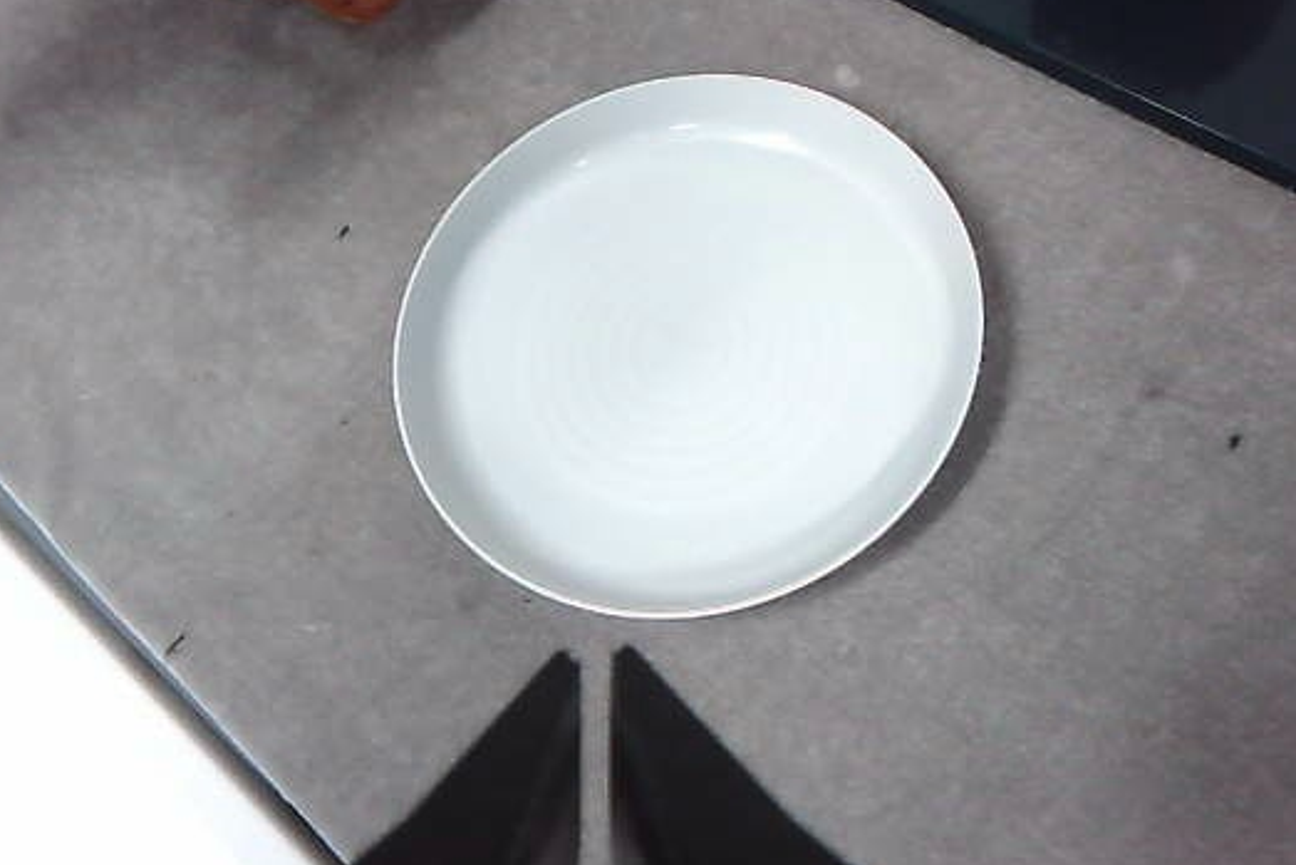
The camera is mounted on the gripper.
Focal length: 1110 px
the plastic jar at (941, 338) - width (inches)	Not in the image.
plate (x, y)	(690, 343)
